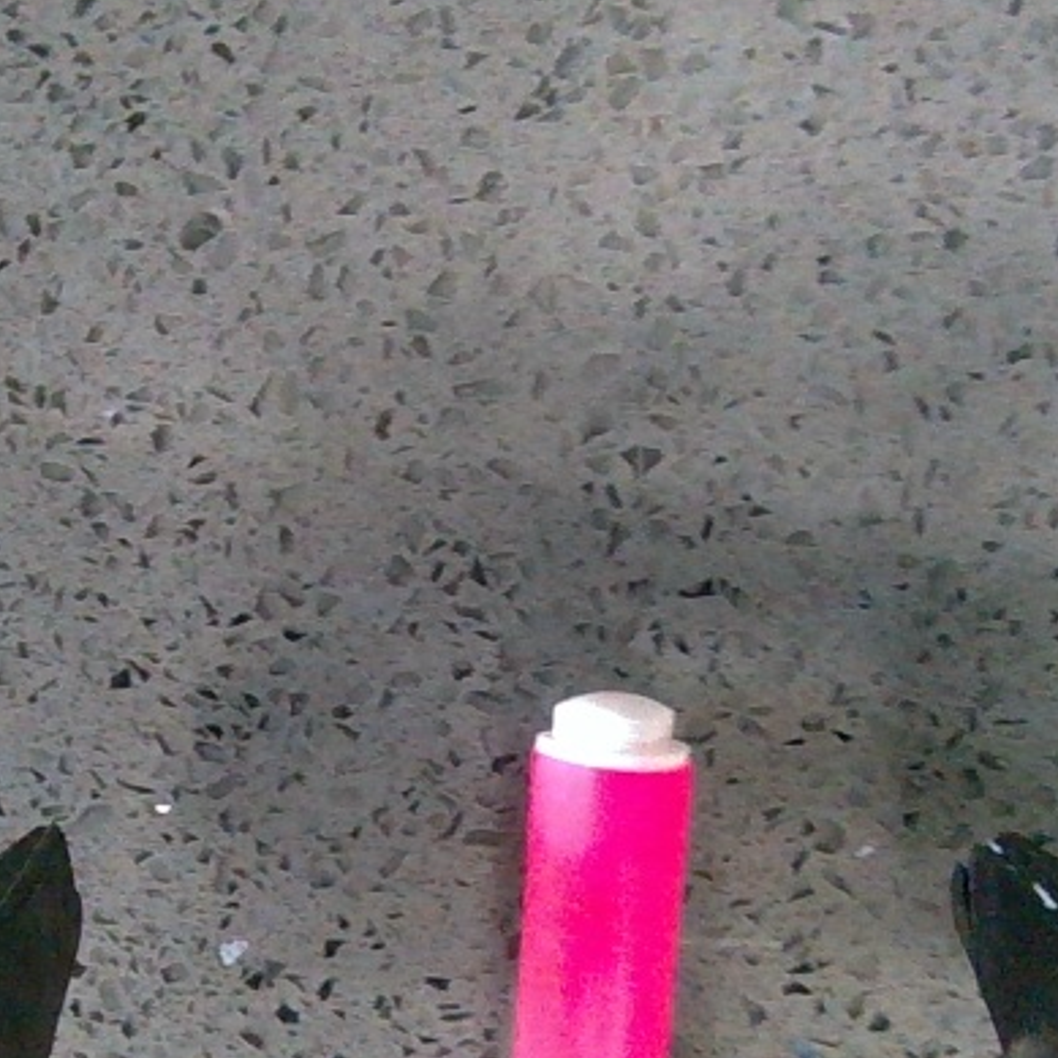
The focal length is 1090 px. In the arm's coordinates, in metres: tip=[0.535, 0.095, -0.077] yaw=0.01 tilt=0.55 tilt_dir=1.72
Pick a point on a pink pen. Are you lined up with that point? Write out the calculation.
Pink pen: at (599, 991)
Where the gripper would land: (497, 840)
Gap right in the picture ≈ 0.010 m
Gap up in the picture ≈ -0.012 m
Picture right, in the arm's axes = (cos(yaw), sin(yaw)) = (cos(0.01), sin(0.01)) = (1.000, 0.010)
Picture up, in the arm's axes = (-sin(yaw), cos(yaw)) = (-0.010, 1.000)
Move = gap right × picture right + gap up × picture up = 0.010 × (1.000, 0.010) + (-0.012) × (-0.010, 1.000) = (0.010, -0.012) m
New position = tip + move = (0.535, 0.095) + (0.010, -0.012) = (0.545, 0.083) m
Length of the move = √(0.010² + (-0.012)²) = 0.016 m
Lined up (within 0.02 m)? 0.016 < 0.02, so yes
